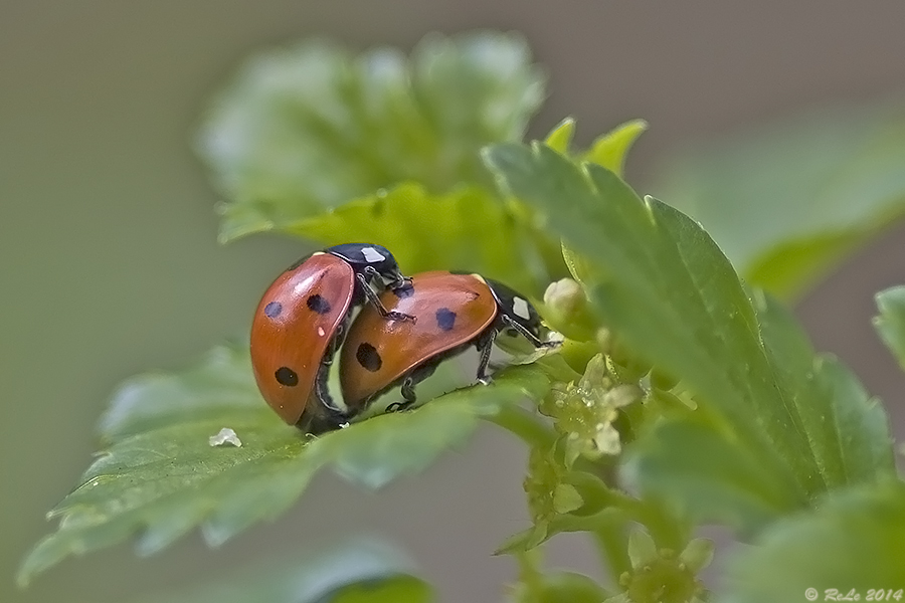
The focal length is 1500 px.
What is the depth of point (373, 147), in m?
0.068
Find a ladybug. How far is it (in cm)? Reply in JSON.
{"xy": [430, 334], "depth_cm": 5.5}
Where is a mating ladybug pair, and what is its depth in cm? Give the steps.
Location: (374, 334)
Opposite edges: (251, 354), (527, 302)
Span in the image = sqrt((527 - 251)^2 + (354 - 302)^2) = 281 px
Real span ≈ 1.0 cm
Depth = focal length * real span / span in the image = 1500 * 1.0 / 281 = 5.3 cm
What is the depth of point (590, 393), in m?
0.048
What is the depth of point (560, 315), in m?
0.051
